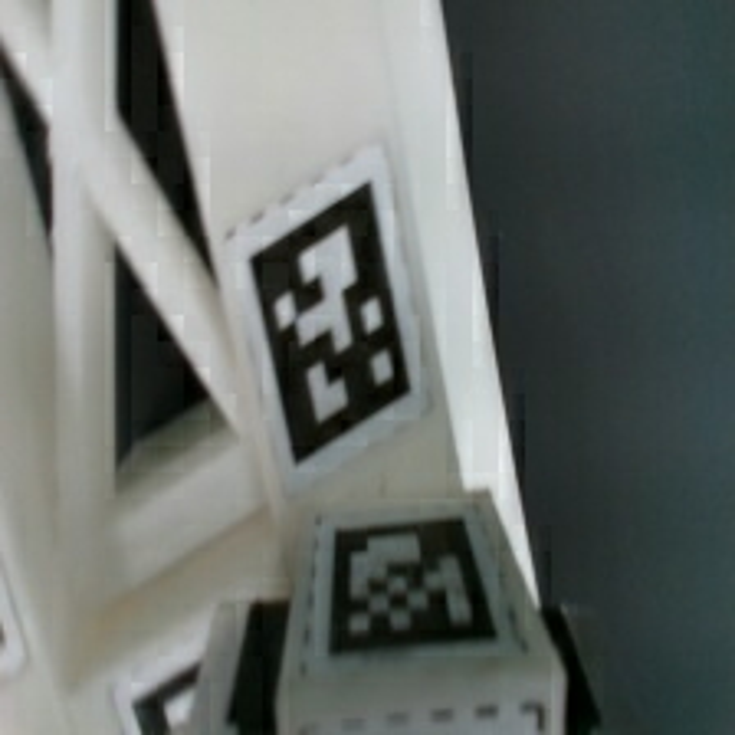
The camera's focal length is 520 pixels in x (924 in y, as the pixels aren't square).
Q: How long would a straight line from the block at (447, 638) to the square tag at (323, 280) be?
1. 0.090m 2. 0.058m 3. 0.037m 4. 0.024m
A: 3.
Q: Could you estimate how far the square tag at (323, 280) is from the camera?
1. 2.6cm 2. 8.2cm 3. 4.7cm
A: 2.
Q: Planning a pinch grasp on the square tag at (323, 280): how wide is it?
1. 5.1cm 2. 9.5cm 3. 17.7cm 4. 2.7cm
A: 4.
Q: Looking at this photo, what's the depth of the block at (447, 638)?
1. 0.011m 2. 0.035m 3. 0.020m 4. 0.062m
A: 4.
